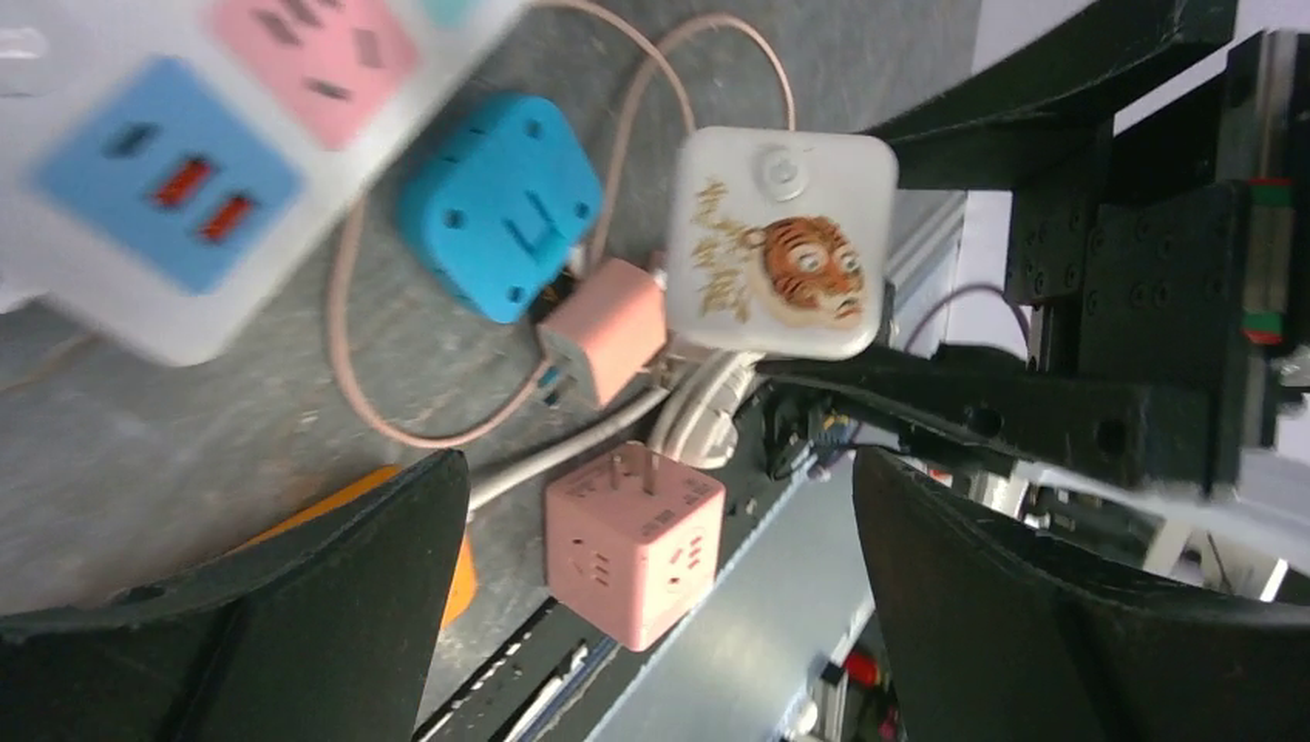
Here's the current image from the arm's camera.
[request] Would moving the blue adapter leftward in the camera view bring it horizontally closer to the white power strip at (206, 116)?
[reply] yes
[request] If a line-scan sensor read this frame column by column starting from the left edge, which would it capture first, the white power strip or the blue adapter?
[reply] the white power strip
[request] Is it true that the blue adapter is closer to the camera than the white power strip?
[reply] no
